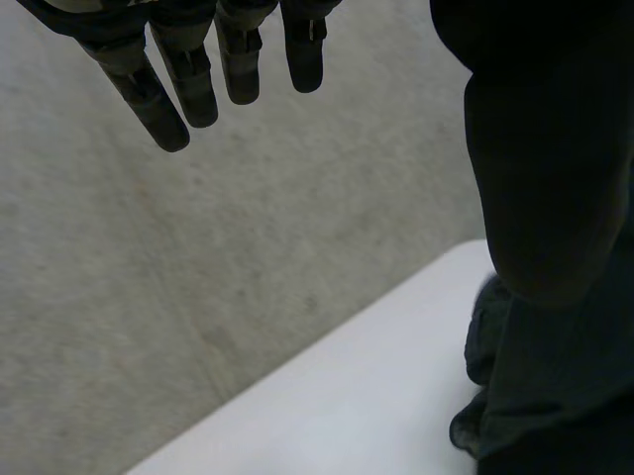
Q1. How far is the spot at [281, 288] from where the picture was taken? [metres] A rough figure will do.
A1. 0.71 metres.

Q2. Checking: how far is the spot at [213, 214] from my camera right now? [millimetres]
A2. 653 millimetres.

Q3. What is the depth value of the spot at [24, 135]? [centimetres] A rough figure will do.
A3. 53 centimetres.

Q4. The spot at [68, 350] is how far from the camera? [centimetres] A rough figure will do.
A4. 54 centimetres.

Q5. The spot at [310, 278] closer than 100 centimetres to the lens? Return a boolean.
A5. True

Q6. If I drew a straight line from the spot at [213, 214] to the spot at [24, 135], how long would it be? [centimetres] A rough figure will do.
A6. 28 centimetres.

